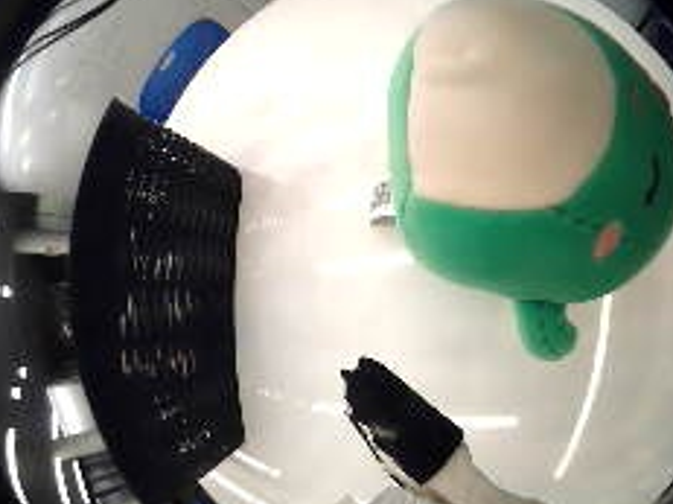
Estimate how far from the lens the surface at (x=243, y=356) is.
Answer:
About 18.4 centimeters
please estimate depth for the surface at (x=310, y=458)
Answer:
About 14.0 centimeters
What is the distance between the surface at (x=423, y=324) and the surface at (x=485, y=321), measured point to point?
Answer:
About 3.5 centimeters
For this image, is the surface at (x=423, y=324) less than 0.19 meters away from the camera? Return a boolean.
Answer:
True
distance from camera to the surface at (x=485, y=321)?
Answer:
About 9.9 centimeters
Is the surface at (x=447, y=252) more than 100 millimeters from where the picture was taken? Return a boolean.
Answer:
False
